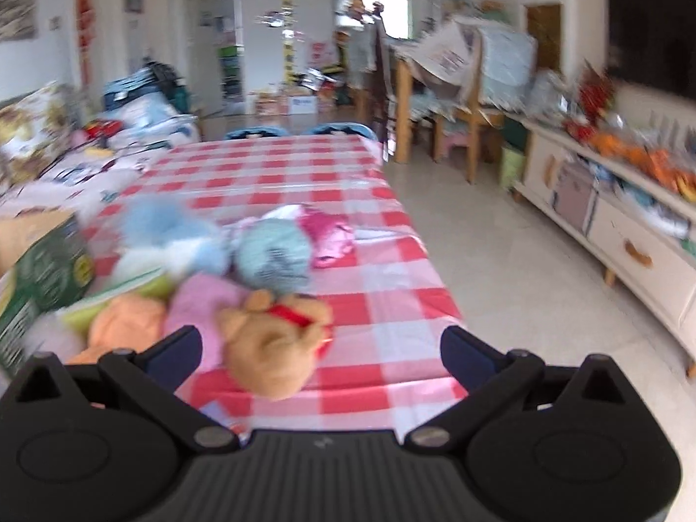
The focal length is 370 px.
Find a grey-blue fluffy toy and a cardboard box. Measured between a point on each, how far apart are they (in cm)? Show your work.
Grey-blue fluffy toy: pixel (274, 249), depth ≈ 38.3 cm
Cardboard box: pixel (22, 267), depth ≈ 27.6 cm
Difference in the image plane ≈ 24.9 cm
Depth difference = 38.3 − 27.6 = 10.7 cm
Distance = √(difference in the image plane² + depth difference²) = √(24.9² + 10.7²) = 27.1 cm
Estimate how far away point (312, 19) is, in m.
3.67
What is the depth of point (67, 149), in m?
1.43
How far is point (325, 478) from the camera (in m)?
0.05
